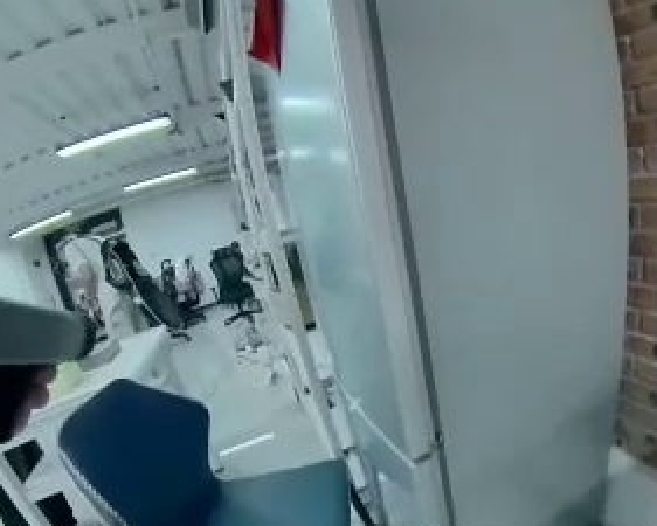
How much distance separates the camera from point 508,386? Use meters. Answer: Roughly 0.466 meters.
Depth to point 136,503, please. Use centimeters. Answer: Roughly 61.6 centimeters.
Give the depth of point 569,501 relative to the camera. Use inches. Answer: Roughly 21.0 inches.
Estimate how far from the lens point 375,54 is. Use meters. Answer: Roughly 0.392 meters.
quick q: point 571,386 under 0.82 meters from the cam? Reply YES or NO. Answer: YES.
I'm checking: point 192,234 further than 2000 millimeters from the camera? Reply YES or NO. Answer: YES.
